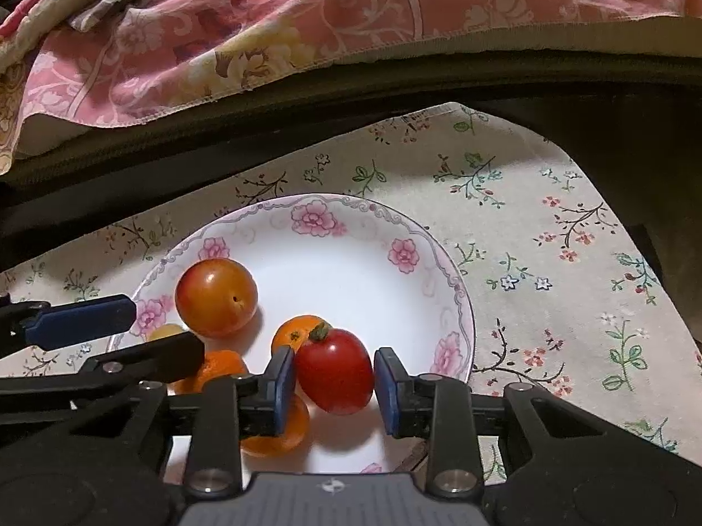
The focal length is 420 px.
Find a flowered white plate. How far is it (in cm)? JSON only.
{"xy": [342, 259], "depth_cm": 23.1}
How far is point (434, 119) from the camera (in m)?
0.252
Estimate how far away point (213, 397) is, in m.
0.088
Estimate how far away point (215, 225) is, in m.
0.243
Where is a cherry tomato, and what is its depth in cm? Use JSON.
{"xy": [217, 292], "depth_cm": 19.8}
